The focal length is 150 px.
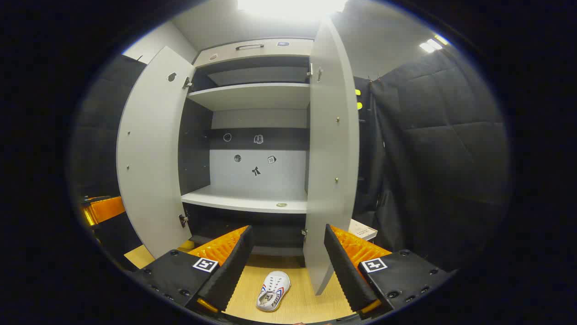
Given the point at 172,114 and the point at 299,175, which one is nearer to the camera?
the point at 172,114

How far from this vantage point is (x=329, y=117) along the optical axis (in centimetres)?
23.1

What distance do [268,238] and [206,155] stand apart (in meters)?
0.512

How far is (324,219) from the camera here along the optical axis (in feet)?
0.760

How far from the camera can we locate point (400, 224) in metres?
0.672

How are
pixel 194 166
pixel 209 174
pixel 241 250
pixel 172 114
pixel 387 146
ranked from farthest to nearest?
1. pixel 387 146
2. pixel 209 174
3. pixel 194 166
4. pixel 172 114
5. pixel 241 250

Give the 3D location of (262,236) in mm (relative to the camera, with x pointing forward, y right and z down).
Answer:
(506, -103, 334)

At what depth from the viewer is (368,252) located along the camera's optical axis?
0.076 metres

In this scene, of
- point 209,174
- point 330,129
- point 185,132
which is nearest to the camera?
point 330,129

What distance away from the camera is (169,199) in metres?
0.348

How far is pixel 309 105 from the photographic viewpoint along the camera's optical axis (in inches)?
23.24

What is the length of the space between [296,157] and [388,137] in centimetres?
70.1

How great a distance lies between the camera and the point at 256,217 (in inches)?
25.72

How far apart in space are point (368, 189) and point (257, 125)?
86.8 cm

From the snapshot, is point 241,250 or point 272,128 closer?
point 241,250

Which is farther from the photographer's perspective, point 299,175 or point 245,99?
point 299,175

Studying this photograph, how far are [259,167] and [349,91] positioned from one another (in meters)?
0.570

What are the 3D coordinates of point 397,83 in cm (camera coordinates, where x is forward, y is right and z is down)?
(64.7, 75.0, -62.4)

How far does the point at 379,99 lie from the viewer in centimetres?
87.2

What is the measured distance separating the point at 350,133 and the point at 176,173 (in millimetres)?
533

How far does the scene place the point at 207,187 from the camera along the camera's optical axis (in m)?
0.591

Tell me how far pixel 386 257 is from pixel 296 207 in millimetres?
378

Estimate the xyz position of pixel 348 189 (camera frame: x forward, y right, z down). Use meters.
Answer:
(0.156, 0.070, 0.035)
